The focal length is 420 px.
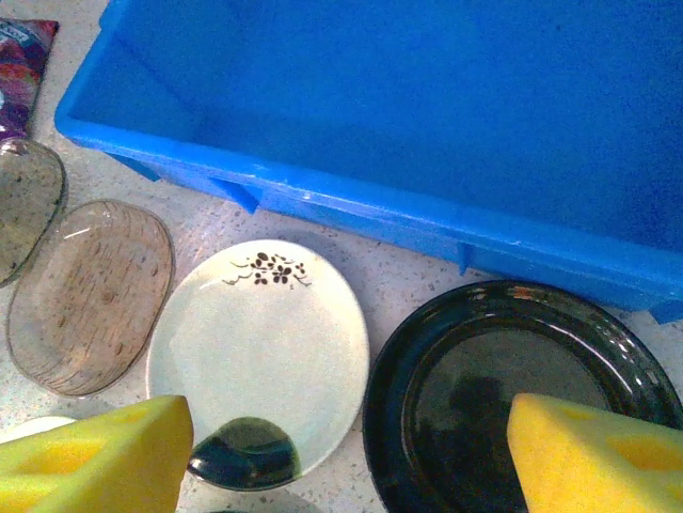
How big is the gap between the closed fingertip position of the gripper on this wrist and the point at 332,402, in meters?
0.159

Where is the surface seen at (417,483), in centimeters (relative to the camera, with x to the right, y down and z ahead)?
(3.9, 11.6, 21.5)

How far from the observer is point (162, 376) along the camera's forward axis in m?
0.276

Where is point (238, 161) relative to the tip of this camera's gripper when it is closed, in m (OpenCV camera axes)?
(-0.051, -0.082, 0.107)

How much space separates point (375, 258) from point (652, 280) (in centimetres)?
15.7

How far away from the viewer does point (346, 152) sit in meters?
0.296

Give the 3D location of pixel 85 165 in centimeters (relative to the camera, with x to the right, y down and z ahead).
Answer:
(-23.5, -8.7, 37.8)

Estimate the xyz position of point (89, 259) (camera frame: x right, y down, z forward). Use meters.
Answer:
(-0.207, -0.001, 0.337)

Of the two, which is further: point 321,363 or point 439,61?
point 439,61

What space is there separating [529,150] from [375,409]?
182 mm

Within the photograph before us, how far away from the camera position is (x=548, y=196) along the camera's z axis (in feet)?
0.810

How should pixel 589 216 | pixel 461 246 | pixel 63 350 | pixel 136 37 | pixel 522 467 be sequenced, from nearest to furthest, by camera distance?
pixel 522 467, pixel 461 246, pixel 589 216, pixel 136 37, pixel 63 350

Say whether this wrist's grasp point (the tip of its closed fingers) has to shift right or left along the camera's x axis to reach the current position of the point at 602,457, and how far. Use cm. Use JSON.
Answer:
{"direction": "right", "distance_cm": 3.8}

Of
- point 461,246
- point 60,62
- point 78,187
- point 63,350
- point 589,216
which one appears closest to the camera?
point 461,246

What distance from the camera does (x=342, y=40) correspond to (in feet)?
1.071

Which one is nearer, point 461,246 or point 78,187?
point 461,246

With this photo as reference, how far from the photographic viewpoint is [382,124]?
0.964ft

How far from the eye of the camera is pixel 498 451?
0.704ft

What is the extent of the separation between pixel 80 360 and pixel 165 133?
0.602 feet

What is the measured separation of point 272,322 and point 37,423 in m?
0.179

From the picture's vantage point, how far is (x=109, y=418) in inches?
3.10

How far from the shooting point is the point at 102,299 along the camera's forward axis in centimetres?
32.3

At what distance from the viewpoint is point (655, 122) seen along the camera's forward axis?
23.9 centimetres

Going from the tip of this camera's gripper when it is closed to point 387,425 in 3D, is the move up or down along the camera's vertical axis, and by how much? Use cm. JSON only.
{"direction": "down", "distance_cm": 5.5}

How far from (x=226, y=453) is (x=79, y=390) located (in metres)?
0.133

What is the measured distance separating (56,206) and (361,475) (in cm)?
34.6

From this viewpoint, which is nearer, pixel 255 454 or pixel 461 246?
pixel 461 246
